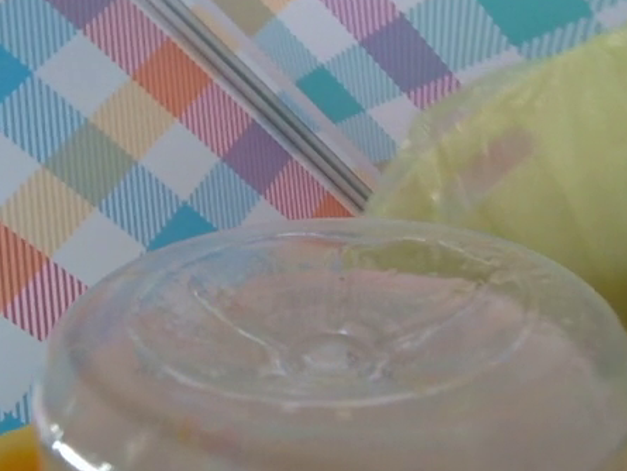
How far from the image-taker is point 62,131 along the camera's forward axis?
0.736 meters

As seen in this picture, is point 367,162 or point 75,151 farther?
point 367,162

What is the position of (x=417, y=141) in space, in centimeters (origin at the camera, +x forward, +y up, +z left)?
(39.3, 6.8, -7.5)

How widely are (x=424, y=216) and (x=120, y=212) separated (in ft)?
1.674

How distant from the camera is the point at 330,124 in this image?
0.840 metres

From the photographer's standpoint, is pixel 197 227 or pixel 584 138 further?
pixel 197 227

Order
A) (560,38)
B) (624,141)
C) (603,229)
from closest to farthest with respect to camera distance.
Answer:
1. (624,141)
2. (603,229)
3. (560,38)

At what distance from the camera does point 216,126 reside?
84.1cm

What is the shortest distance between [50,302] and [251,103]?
0.403 metres

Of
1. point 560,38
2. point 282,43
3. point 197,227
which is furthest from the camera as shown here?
point 197,227

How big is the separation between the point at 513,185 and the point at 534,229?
40 mm

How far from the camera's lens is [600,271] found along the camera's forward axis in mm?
428

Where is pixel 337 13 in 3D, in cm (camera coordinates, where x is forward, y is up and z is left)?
(63.0, 25.9, -2.8)

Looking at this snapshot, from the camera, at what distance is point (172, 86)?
811 millimetres

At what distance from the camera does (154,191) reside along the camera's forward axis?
31.18 inches

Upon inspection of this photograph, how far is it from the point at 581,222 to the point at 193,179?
1.850ft

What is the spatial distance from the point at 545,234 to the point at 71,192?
0.595 meters

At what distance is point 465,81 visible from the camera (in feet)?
1.971

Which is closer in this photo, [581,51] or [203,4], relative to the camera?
[581,51]

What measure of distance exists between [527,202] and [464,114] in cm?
8.4

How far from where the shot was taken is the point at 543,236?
1.365ft

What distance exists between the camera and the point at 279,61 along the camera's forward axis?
30.75 inches

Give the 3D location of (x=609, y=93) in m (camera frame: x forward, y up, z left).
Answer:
(0.339, 0.090, -0.187)
